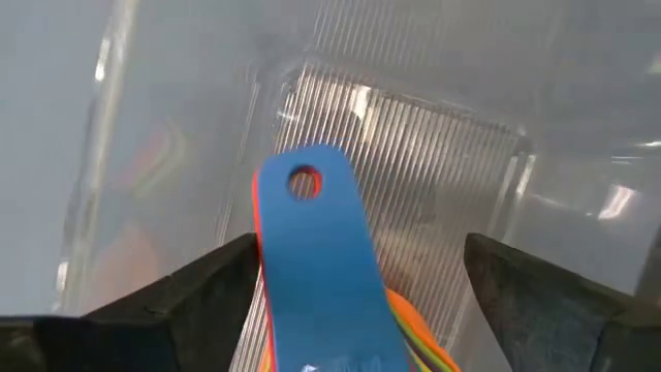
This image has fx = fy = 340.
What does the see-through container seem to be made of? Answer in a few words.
Clear plastic
From the camera, how far is the spot at (408, 18)?
Maybe 15.1cm.
How far does the spot at (331, 33) sit from the stacked cups at (321, 257)?
Close to 10.6cm.
Distance from camera: which is greater, the spot at (583, 206) or the stacked cups at (321, 257)?
The spot at (583, 206) is further.
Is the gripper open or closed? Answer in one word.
Open
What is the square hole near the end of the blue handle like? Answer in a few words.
The hole is round, not square.
